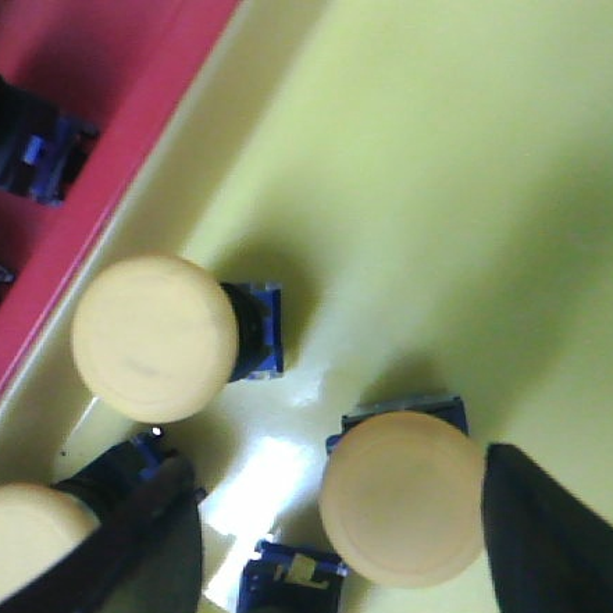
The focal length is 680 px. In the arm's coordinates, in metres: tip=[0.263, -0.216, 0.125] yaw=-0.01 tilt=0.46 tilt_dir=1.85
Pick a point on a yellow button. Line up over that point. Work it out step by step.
Yellow button: pixel (401, 492)
Spot straight below the gripper: (374, 472)
Offset right in the image ≈ 0.006 m
Offset up in the image ≈ -0.005 m
Image right, in the arm's axes = (cos(yaw), sin(yaw)) = (cos(-0.01), sin(-0.01)) = (1.000, -0.010)
Image up, in the arm's axes = (-sin(yaw), cos(yaw)) = (0.010, 1.000)
Move = offset right × image right + offset up × image up = 0.006 × (1.000, -0.010) + (-0.005) × (0.010, 1.000) = (0.006, -0.005) m
Goal = tip + move = (0.263, -0.216) + (0.006, -0.005) = (0.269, -0.221) m
Length of the move = √(0.006² + (-0.005)²) = 0.008 m
Lined up already (within 0.02 m)? 0.008 < 0.02, so yes
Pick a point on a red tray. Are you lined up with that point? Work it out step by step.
Red tray: pixel (117, 63)
Spot straight below the gripper: (374, 472)
Offset right in the image ≈ -0.089 m
Offset up in the image ≈ 0.128 m
Image right, in the arm's axes = (cos(yaw), sin(yaw)) = (cos(-0.01), sin(-0.01)) = (1.000, -0.010)
Image up, in the arm's axes = (-sin(yaw), cos(yaw)) = (0.010, 1.000)
Move = offset right × image right + offset up × image up = -0.089 × (1.000, -0.010) + 0.128 × (0.010, 1.000) = (-0.088, 0.129) m
Goal = tip + move = (0.263, -0.216) + (-0.088, 0.129) = (0.175, -0.087) m
Length of the move = √((-0.088)² + 0.129²) = 0.156 m
Lined up (within 0.02 m)? 0.156 ≥ 0.02, so no
